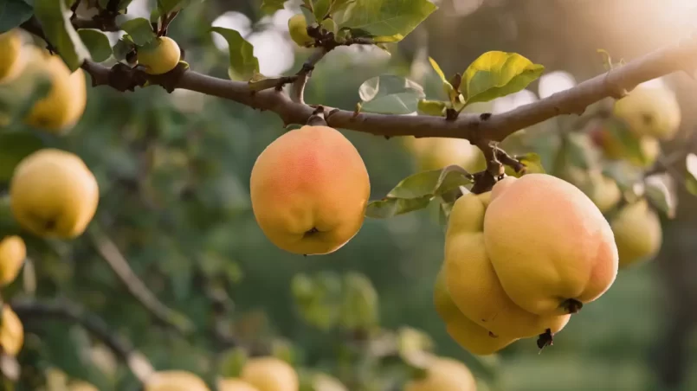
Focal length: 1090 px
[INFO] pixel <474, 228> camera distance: 24 inches
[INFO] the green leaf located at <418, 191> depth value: 26 inches
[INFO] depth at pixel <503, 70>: 25 inches
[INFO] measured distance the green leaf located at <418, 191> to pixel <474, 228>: 2 inches
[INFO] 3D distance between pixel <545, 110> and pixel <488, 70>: 2 inches
